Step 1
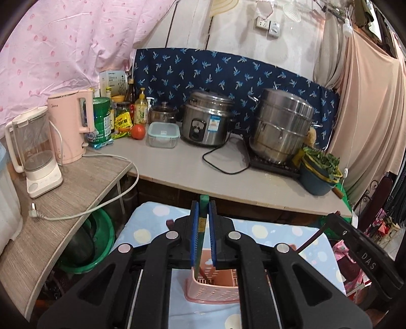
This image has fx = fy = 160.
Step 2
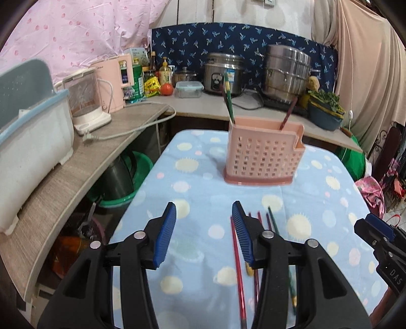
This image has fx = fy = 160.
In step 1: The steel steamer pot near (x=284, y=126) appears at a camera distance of 58 centimetres.
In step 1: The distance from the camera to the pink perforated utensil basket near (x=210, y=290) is 17 centimetres.
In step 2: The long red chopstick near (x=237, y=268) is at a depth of 21 centimetres.
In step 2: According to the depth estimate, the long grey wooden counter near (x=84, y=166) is 29 centimetres from the camera.
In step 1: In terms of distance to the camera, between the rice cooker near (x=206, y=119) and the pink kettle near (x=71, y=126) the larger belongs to the rice cooker.
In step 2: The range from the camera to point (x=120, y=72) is 53 centimetres.
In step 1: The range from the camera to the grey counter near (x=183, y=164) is 61 centimetres.
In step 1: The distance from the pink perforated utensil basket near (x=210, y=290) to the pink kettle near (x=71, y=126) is 59 centimetres.
